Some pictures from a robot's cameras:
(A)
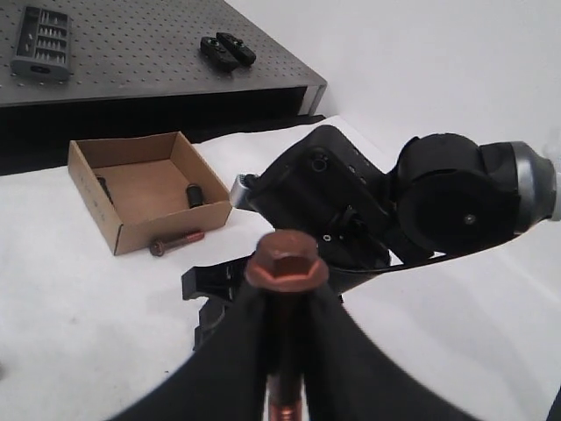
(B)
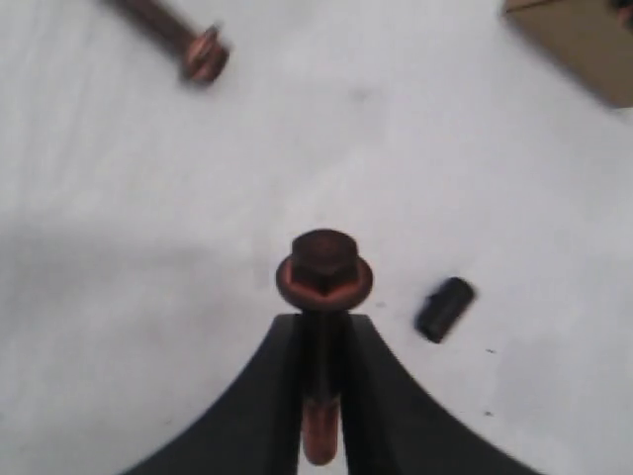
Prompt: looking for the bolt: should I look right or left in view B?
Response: Left.

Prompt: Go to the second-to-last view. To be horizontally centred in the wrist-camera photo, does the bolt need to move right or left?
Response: Right.

